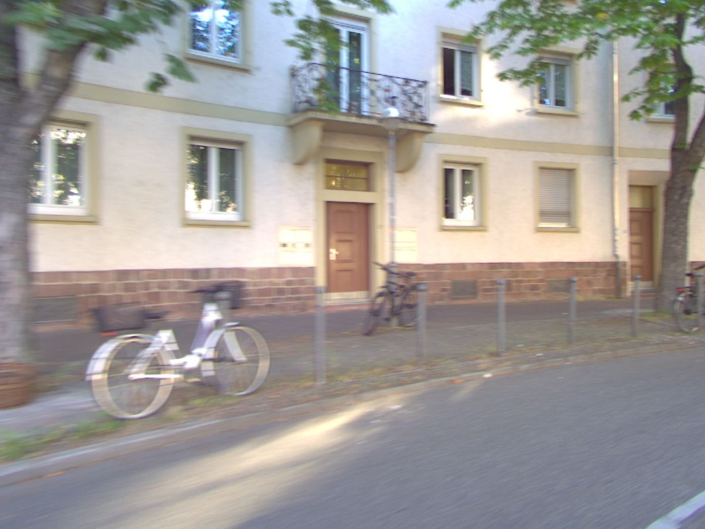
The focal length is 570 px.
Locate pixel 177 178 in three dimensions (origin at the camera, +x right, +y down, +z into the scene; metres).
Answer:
(-3.24, -1.53, 10.21)

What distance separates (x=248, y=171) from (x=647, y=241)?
12434 millimetres

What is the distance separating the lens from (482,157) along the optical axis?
14316 mm

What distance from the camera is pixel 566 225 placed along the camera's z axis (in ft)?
50.4

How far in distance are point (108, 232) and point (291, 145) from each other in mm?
4115

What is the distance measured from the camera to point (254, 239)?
440 inches

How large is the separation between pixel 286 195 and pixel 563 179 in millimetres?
8065

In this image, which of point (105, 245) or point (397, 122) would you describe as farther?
point (397, 122)

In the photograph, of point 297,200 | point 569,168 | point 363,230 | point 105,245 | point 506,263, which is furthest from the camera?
point 569,168

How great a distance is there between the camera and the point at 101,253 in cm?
934

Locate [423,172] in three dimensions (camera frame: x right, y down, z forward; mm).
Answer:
(1671, -2113, 13542)

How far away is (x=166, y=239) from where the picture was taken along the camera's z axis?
397 inches

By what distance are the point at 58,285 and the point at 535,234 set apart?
11392 millimetres

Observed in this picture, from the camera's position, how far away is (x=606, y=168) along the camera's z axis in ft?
52.4

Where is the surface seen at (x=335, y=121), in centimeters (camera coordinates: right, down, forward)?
(-37, -282, 1156)

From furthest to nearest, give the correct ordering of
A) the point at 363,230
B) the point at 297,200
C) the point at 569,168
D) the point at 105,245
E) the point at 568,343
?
1. the point at 569,168
2. the point at 363,230
3. the point at 297,200
4. the point at 105,245
5. the point at 568,343

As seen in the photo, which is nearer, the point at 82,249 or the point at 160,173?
the point at 82,249

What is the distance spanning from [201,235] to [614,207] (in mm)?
11461

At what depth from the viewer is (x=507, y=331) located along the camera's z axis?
9768 mm

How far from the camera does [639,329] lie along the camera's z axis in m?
9.96

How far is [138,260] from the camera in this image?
977 cm

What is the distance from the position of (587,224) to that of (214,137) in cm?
1029

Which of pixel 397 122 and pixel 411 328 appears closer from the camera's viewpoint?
pixel 411 328
